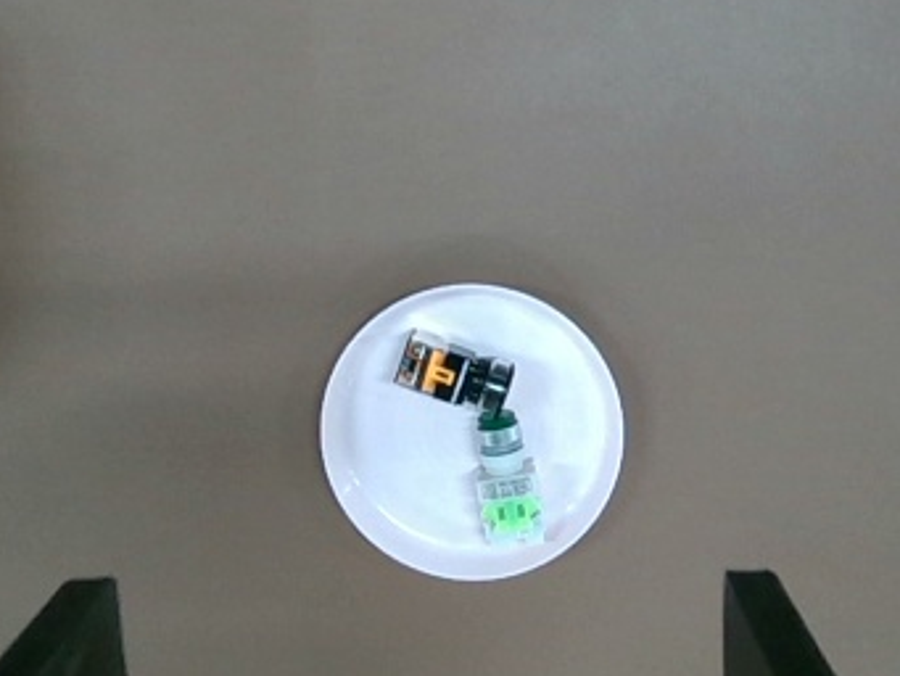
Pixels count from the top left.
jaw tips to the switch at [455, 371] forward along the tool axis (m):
0.44
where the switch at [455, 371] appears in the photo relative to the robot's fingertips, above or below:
above
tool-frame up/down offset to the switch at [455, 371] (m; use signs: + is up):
-0.08
